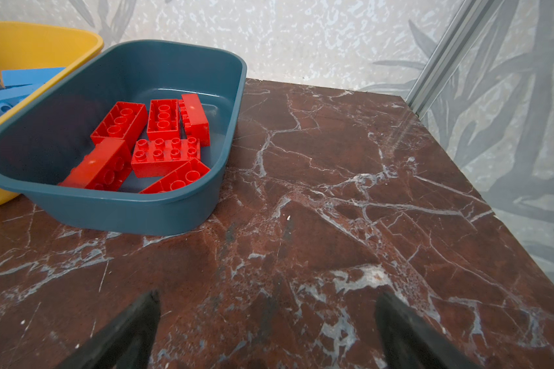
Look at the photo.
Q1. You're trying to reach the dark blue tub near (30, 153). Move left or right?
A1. Left.

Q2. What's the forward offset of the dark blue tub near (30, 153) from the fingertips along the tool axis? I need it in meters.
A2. 0.101 m.

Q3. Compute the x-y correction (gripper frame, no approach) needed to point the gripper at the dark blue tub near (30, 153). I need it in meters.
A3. Left: 0.179 m; up: 0.025 m.

